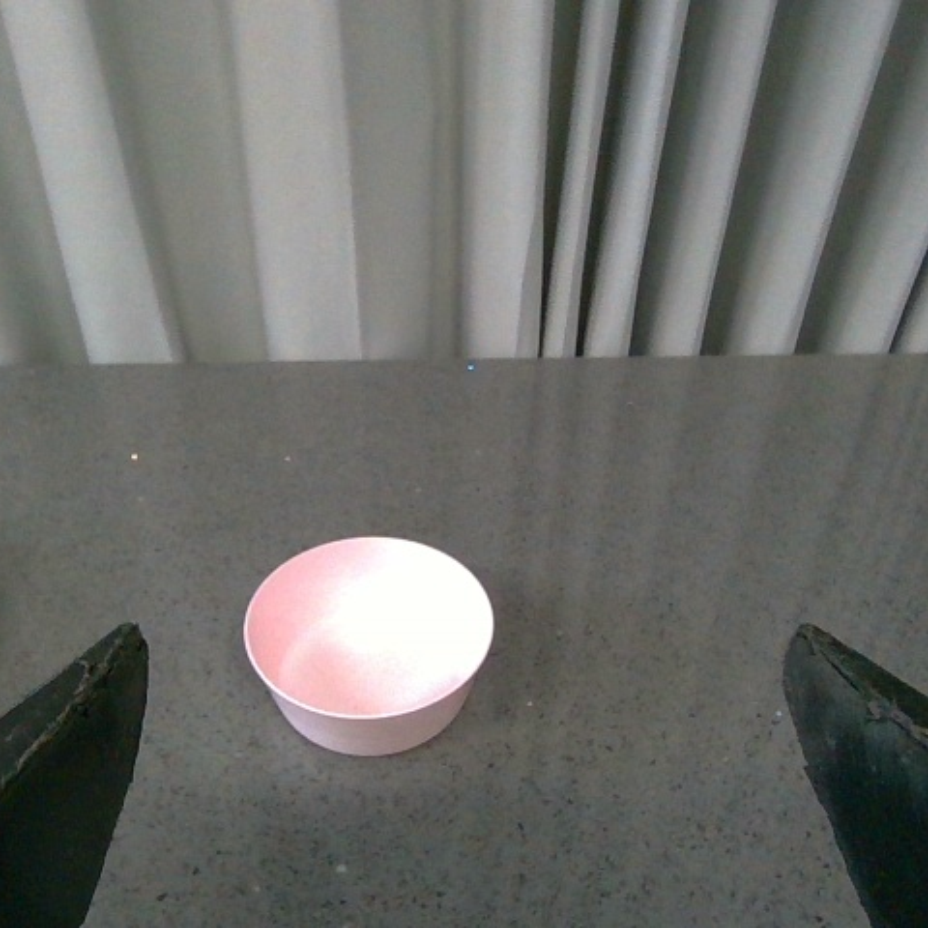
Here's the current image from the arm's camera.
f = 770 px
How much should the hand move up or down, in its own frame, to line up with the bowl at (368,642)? Down: 22.6 centimeters.
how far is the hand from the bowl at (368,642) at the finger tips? 33.6 centimeters.
